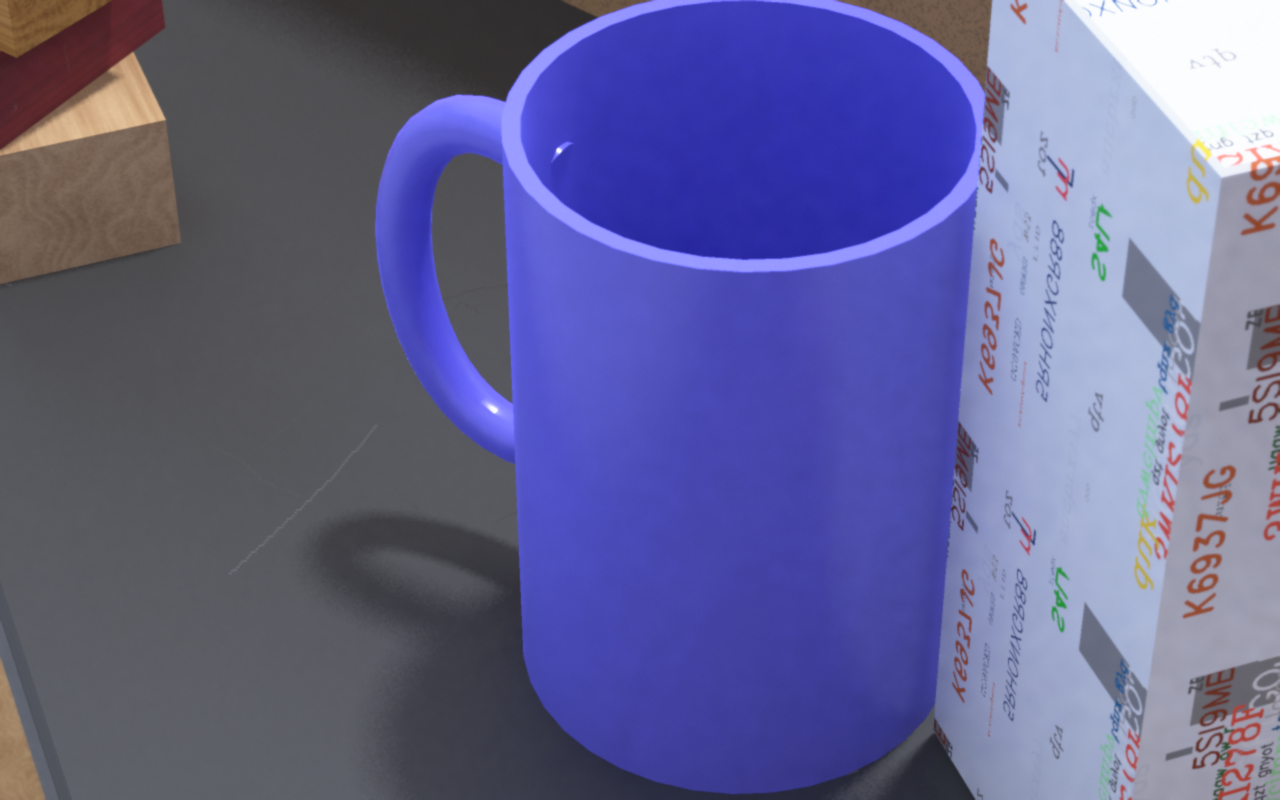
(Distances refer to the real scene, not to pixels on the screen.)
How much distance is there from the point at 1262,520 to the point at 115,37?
305 millimetres

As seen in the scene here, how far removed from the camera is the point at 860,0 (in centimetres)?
64.9

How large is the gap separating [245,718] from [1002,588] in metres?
0.141

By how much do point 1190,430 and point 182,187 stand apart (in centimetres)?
31.1

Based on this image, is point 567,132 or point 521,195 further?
point 567,132

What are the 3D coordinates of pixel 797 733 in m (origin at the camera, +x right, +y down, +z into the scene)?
(0.027, 0.057, 0.511)

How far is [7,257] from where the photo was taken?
0.628m

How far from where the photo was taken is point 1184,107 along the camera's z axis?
389mm

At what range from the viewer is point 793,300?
451 millimetres

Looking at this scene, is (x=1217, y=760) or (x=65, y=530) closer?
(x=1217, y=760)

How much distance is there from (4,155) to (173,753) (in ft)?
0.489

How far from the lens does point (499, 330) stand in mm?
619

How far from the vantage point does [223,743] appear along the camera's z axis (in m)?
0.529

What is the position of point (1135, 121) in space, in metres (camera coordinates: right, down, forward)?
(0.066, -0.037, 0.398)

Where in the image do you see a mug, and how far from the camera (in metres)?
(718, 390), 0.462 metres

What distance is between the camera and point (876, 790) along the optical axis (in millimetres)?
520

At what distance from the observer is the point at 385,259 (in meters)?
0.538

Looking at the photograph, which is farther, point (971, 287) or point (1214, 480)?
point (971, 287)
